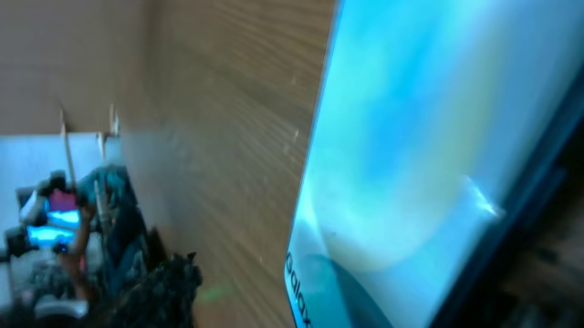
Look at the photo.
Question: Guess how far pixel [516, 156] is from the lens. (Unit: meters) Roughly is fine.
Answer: 0.06 m

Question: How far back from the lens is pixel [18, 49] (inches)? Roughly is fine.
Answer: 24 in

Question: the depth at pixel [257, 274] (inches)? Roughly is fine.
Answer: 7 in

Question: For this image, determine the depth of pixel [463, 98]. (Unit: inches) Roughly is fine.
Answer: 3 in

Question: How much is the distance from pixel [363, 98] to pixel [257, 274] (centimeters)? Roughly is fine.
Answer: 13 cm

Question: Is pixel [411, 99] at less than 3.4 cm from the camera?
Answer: no

